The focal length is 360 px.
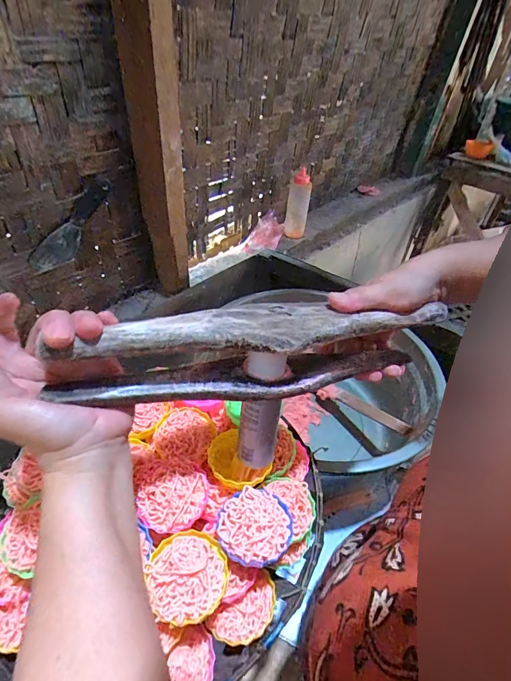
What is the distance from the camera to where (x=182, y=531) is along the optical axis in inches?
11.55

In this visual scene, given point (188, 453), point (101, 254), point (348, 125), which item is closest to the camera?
point (188, 453)

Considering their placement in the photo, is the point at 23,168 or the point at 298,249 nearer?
the point at 23,168

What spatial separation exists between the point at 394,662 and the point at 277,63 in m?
0.98

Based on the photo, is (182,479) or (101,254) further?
(101,254)

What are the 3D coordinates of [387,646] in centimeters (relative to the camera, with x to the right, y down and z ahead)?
(7.7, 17.9, 21.0)

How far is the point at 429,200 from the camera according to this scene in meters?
1.53

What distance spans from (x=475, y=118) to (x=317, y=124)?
2.943ft

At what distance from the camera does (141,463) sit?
34.1 centimetres

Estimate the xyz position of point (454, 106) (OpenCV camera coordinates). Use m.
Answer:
(0.725, -0.854, 1.313)

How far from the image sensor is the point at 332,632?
25.8 cm

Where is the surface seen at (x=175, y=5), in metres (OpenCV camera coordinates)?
(-0.126, -0.525, 0.564)

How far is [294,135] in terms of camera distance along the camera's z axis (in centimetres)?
97.3

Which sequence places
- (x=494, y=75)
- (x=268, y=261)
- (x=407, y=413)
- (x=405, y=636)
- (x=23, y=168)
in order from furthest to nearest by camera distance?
1. (x=494, y=75)
2. (x=268, y=261)
3. (x=407, y=413)
4. (x=23, y=168)
5. (x=405, y=636)

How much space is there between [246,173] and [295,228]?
25.7cm

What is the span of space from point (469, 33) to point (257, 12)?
92.4cm

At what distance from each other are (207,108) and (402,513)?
78.8cm

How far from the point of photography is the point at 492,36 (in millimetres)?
1247

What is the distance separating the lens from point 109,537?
0.21 meters

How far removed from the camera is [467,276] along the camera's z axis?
1.057ft

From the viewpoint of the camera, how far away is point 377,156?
1.32 metres

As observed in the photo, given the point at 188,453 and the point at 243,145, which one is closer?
the point at 188,453

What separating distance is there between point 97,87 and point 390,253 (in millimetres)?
1415
